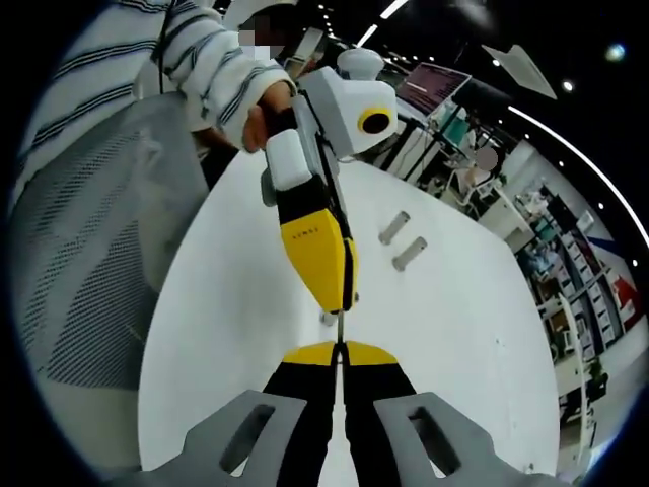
Q1. How far is it from pixel [209, 246] over to pixel [259, 254] (inches)? Answer in a sentence.
A1. Measured point to point, pixel [209, 246] and pixel [259, 254] are 2.5 inches apart.

Q2. How far is it from pixel [341, 129] over to pixel [257, 310] (inches)? Answer in a sentence.
A2. Measured point to point, pixel [341, 129] and pixel [257, 310] are 7.4 inches apart.

Q3. How far is it from pixel [247, 228] over to pixel [169, 124] (inches)? Answer in a sentence.
A3. Measured point to point, pixel [247, 228] and pixel [169, 124] are 7.1 inches apart.

Q4. What is the distance between the camera and pixel [247, 228] (inches)? Answer in a sentence.
A4. The camera sees pixel [247, 228] at a depth of 10.4 inches.

